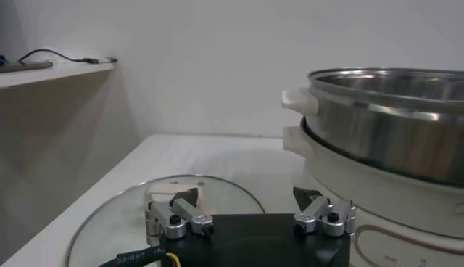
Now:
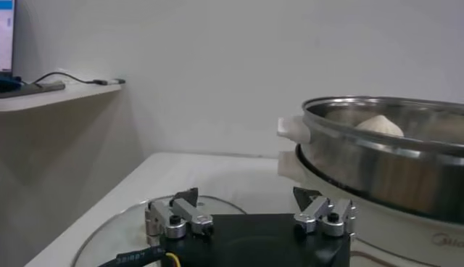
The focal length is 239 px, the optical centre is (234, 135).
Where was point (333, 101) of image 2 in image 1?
[340, 74]
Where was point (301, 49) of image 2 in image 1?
[303, 22]
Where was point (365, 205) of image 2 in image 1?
[379, 176]
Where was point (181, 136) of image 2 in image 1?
[178, 116]
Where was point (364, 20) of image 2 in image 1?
out of view
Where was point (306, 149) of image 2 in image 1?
[313, 122]
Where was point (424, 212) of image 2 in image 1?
[444, 181]
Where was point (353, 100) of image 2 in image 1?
[361, 72]
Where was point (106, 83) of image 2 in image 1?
[97, 62]
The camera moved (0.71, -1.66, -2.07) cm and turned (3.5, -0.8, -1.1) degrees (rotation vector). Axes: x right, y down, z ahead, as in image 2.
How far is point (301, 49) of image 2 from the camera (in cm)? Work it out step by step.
In image 1: (303, 22)
Lens distortion: small
Corrected for the turn = (303, 22) rotated by (-3.5, 0.8, 1.1) degrees = (307, 40)
Disparity in y = 40 − 49 = -9 px, too small to triangulate
Estimated depth ≈ 62.5 cm
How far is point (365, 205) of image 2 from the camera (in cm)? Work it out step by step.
In image 1: (379, 176)
Lens distortion: small
Corrected for the turn = (379, 176) rotated by (-3.5, 0.8, 1.1) degrees = (385, 195)
Disparity in x = 385 − 365 = 20 px
Pixels from centre = 385 − 234 = 151 px
Depth = (focal length × move right − pixels from centre × move ahead) / disparity = (239 × 0.71 − 151 × (-2.07)) / 20 = (169.69 − (-312.57)) / 20 = 482.26 / 20 = 24.1 cm
